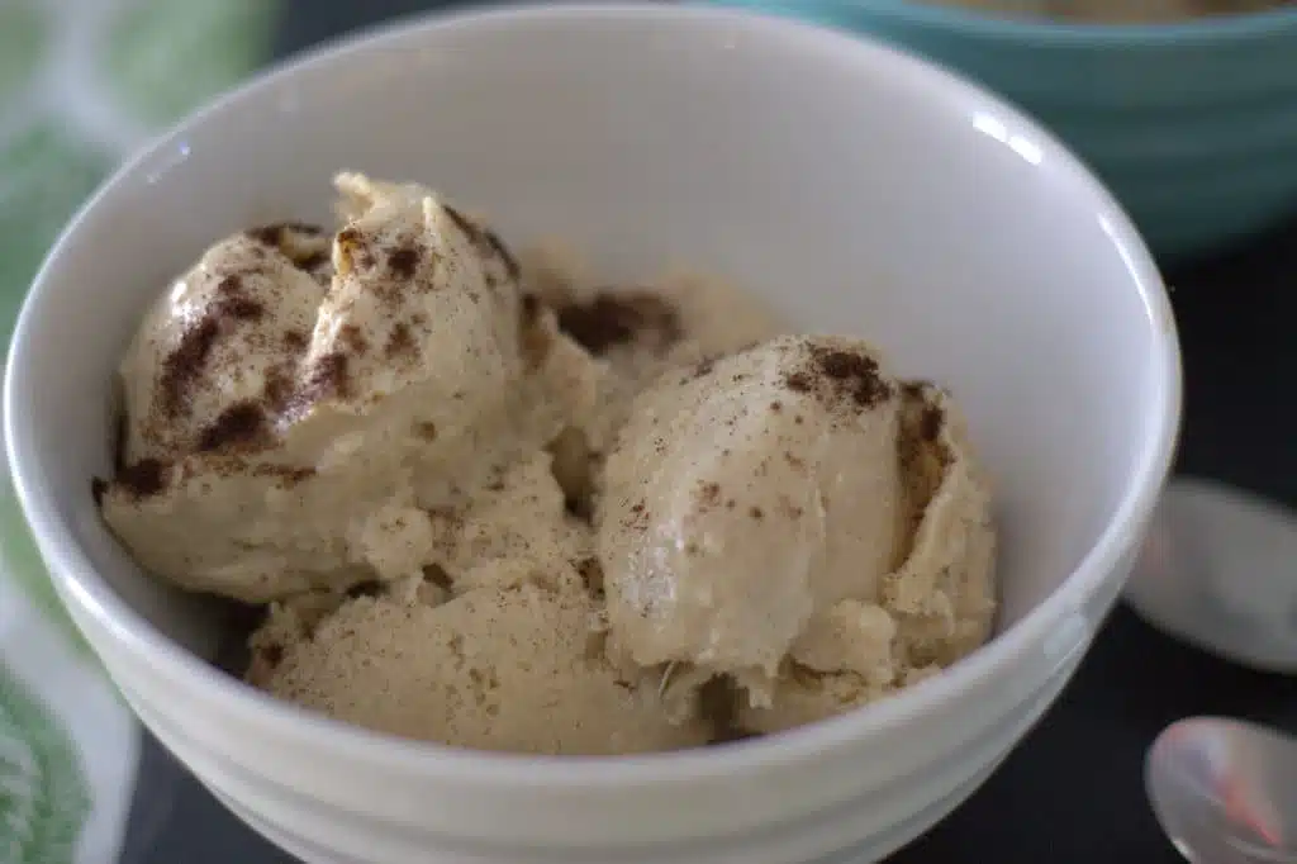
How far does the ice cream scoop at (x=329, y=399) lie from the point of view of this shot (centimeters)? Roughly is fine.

21cm

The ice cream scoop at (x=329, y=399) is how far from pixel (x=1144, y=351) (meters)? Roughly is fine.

0.09m

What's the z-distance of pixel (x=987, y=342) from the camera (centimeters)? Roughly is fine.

25cm

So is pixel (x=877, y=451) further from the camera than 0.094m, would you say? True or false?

True

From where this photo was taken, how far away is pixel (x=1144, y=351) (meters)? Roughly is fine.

0.22m

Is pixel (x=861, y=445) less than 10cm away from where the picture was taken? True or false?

False

